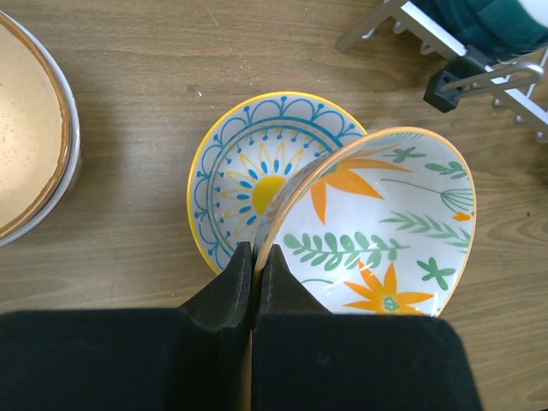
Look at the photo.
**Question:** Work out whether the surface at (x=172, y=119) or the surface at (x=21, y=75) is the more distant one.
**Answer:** surface at (x=172, y=119)

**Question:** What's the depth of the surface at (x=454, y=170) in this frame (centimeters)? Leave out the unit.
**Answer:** 15.0

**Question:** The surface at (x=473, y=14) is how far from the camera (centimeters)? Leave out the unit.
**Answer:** 18.5

